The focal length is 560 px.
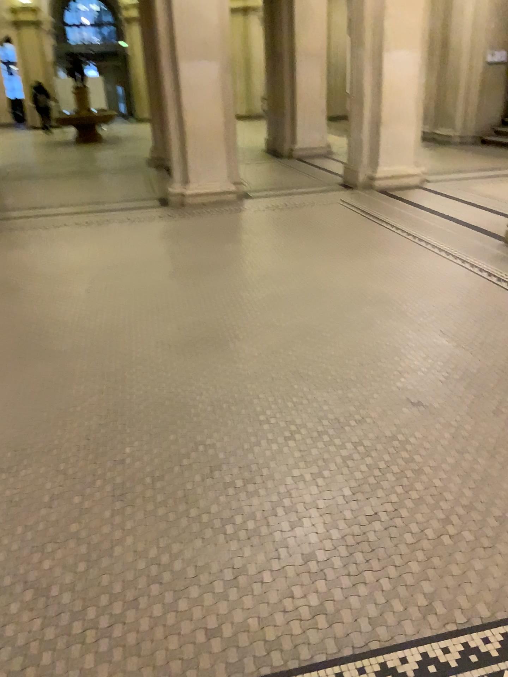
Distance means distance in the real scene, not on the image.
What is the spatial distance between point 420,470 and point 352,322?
1512 millimetres

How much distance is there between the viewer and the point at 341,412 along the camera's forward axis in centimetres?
267

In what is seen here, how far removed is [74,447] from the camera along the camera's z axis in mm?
2521

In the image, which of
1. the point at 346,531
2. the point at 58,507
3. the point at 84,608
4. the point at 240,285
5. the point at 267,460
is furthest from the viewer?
the point at 240,285

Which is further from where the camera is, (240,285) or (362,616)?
(240,285)

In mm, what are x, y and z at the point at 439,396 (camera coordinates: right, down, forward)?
(914, 322, 2762)

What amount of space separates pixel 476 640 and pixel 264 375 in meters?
1.69

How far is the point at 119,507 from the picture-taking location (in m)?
2.13

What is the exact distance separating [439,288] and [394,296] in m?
0.38

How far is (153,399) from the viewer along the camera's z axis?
2.86m

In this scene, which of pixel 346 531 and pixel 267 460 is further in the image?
pixel 267 460

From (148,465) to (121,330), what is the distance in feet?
4.94

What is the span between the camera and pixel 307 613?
1677 mm

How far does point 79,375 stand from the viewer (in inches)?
124

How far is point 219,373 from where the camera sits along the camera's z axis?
3.08m

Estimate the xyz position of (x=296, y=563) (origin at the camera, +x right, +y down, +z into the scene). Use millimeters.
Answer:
(143, 763, 1850)

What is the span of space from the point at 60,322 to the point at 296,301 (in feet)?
5.40

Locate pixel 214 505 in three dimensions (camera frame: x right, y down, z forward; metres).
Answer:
(-0.15, 0.66, 2.12)

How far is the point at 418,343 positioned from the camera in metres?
3.31

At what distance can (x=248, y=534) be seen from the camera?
1.98 metres

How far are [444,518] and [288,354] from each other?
144 centimetres

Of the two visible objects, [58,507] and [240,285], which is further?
[240,285]

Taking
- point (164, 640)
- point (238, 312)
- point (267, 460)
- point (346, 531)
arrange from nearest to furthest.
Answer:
1. point (164, 640)
2. point (346, 531)
3. point (267, 460)
4. point (238, 312)
